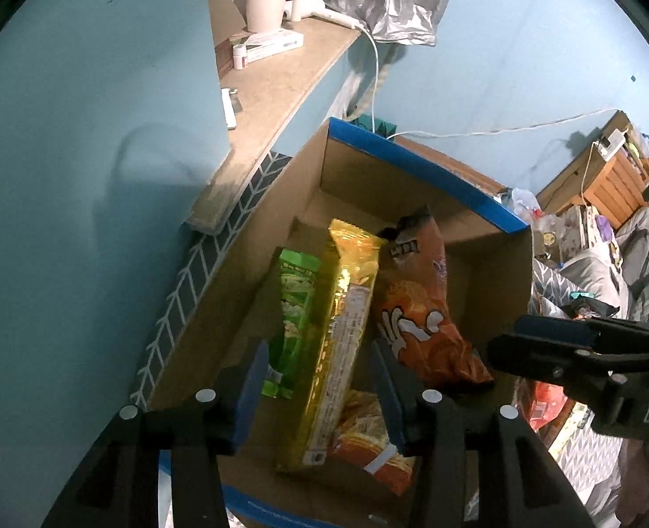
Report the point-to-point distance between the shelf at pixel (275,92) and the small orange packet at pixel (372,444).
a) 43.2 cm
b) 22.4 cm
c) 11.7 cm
a) 43.2 cm
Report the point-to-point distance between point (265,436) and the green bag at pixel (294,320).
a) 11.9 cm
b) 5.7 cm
a) 11.9 cm
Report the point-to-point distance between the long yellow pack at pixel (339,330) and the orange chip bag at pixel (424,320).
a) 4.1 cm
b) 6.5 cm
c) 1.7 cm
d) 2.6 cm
b) 6.5 cm
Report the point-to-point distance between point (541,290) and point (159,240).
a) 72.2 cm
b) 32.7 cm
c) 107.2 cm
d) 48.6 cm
d) 48.6 cm
